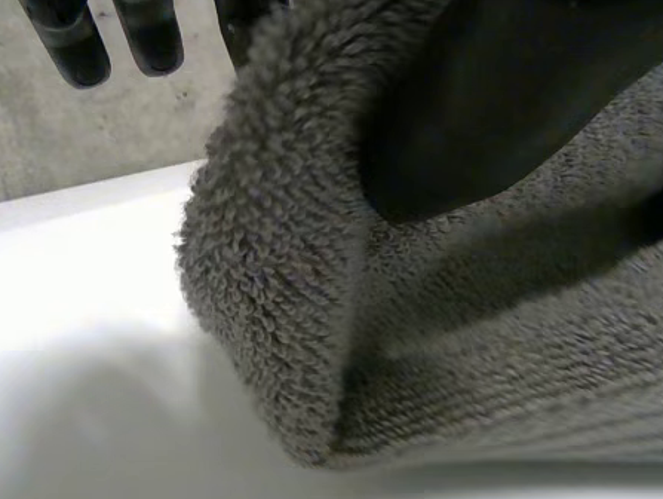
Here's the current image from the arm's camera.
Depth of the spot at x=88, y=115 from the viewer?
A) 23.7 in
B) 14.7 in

A)

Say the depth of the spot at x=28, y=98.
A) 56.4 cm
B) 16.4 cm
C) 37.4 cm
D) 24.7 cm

A)

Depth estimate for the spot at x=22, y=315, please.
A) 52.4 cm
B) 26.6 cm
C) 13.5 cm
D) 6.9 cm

B)

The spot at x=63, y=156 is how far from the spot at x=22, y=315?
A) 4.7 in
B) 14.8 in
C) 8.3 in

B)

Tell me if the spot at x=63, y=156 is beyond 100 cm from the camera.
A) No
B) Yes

A)

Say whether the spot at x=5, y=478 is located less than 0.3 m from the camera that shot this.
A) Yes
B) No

A)

